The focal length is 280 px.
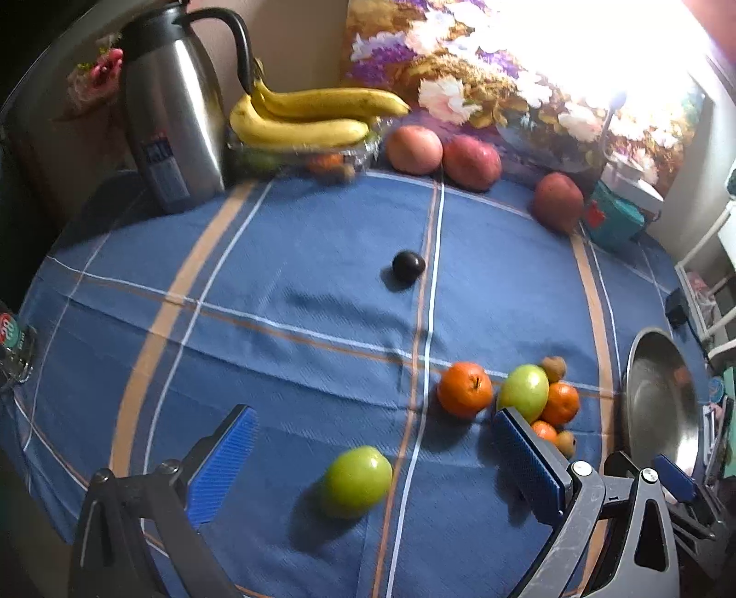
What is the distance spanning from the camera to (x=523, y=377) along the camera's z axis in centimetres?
18.3

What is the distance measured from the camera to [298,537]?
14.6 centimetres

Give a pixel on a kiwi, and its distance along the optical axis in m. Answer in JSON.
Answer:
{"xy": [552, 368], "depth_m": 0.203}

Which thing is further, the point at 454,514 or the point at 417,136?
the point at 417,136

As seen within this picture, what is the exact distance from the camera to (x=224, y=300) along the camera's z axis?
0.222 metres

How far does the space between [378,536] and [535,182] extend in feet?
1.583

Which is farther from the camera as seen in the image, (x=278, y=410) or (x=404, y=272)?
(x=404, y=272)

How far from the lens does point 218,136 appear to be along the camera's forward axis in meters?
0.242

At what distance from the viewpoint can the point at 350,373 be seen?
205 millimetres

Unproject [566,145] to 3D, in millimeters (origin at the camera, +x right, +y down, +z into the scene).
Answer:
(288, -264, 281)

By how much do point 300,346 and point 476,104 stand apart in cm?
37.7

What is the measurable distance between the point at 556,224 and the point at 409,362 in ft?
0.921

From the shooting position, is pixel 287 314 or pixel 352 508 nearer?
pixel 352 508

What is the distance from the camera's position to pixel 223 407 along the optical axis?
18.2 cm

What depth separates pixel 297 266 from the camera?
9.59 inches

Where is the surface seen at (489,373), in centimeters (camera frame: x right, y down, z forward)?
(9.5, 4.0, 21.4)

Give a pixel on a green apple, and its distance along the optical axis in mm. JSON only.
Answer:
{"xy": [357, 480], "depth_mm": 143}

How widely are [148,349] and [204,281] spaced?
8.3 centimetres

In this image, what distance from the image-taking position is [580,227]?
333 millimetres
